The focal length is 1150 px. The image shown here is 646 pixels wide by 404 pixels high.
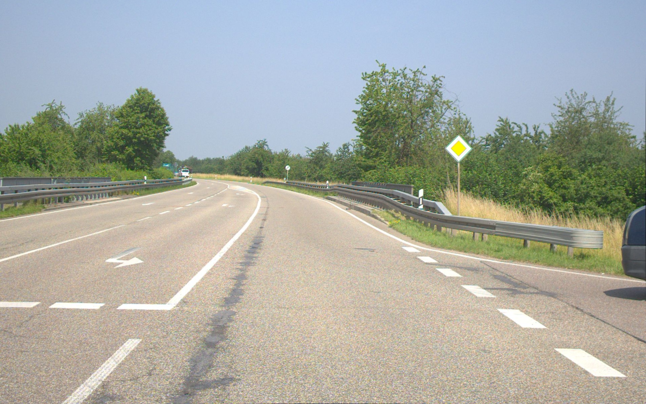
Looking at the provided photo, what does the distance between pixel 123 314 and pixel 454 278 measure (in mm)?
5855

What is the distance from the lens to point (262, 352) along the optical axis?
9.29m

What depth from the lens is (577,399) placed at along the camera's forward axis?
7.70 metres

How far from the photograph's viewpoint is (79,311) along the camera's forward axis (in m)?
11.6

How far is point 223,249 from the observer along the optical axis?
66.9 feet

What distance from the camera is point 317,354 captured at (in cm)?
926

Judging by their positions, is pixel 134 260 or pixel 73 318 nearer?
pixel 73 318

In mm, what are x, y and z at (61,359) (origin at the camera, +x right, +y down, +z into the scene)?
(-1988, 1228, 8827)

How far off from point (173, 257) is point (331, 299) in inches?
238

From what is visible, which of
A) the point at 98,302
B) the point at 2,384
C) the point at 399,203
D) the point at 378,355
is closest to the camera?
the point at 2,384

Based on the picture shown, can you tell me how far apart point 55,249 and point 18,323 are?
9181 millimetres

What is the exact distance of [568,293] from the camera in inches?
569

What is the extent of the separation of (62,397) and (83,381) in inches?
20.3

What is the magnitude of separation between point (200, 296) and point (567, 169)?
58.1 meters

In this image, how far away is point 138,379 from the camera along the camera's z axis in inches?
318

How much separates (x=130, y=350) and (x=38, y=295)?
392 cm

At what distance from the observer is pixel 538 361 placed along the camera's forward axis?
9.23m

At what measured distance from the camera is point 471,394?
7706mm

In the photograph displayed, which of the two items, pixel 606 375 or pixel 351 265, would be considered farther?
pixel 351 265

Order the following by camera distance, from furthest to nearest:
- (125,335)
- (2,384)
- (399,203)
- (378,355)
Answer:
(399,203), (125,335), (378,355), (2,384)

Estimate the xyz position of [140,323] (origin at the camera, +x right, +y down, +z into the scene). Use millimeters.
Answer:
(-1685, 1164, 10777)

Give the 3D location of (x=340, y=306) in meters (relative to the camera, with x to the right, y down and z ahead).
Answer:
(0.21, 1.15, 12.39)
